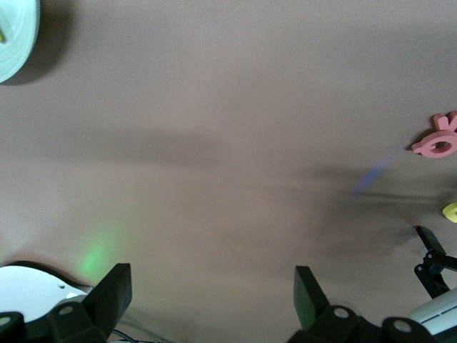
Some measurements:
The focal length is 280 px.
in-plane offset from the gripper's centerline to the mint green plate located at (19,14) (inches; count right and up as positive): (-6.5, 7.4)
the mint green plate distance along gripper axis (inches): 3.2
